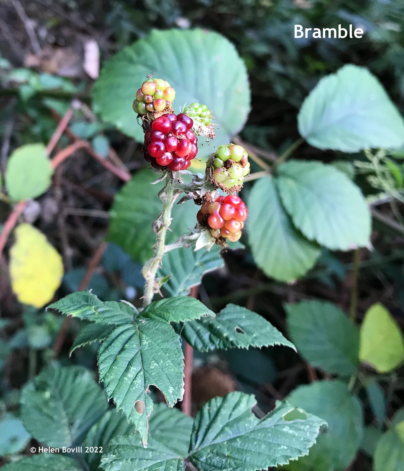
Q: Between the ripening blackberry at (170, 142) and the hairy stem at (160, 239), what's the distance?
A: Around 3.2 cm, point to point.
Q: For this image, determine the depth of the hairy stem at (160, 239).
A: Around 13.9 cm.
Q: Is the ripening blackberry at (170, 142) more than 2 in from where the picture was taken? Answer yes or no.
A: yes
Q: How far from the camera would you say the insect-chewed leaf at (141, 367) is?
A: Its depth is about 12.5 cm.
